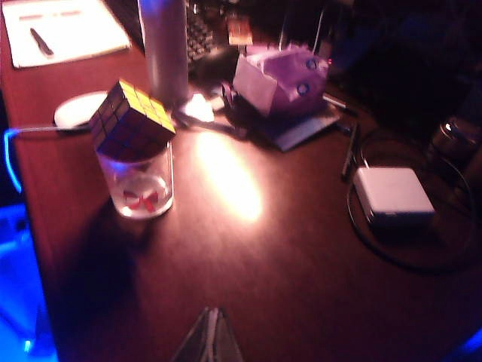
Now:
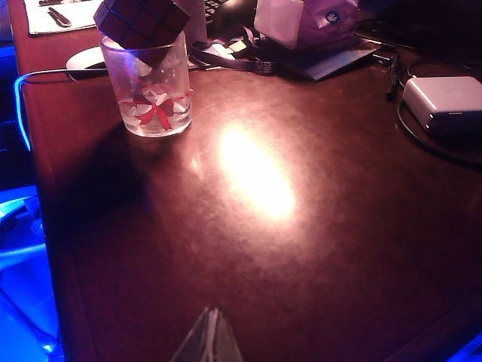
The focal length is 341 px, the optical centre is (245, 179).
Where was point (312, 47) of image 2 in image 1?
[284, 114]
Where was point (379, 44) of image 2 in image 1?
[343, 108]
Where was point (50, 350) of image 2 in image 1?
[31, 345]
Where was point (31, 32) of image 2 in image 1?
[15, 64]
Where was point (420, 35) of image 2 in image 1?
[380, 102]
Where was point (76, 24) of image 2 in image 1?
[60, 56]
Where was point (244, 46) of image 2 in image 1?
[222, 104]
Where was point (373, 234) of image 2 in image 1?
[311, 332]
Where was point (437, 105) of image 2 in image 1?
[376, 203]
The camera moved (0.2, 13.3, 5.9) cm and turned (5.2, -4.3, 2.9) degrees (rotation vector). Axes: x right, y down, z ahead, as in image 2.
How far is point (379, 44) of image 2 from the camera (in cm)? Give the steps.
Same point in image 1: (343, 108)
Lens distortion: small
Without the rotation = (343, 108) rotated by (-5.2, 4.3, -2.9) degrees = (367, 133)
Parallax in y = 133 - 44 = 89 px
Pixels from centre = 133 - 179 = -46 px
Depth = (focal length * move down - pixels from centre * move ahead) / parallax = (341 * 13.3 - (-46) * 5.9) / 89 = (4535.3 - (-271.4)) / 89 = 4806.7 / 89 = 54.0 cm
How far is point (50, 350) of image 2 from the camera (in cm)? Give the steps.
Same point in image 1: (31, 345)
Lens distortion: small
Without the rotation = (31, 345) rotated by (-5.2, 4.3, -2.9) degrees = (65, 387)
Parallax in y = 387 - 350 = 37 px
Pixels from centre = 387 - 179 = 208 px
Depth = (focal length * move down - pixels from centre * move ahead) / parallax = (341 * 13.3 - 208 * 5.9) / 37 = (4535.3 - 1227.2) / 37 = 3308.1 / 37 = 89.4 cm
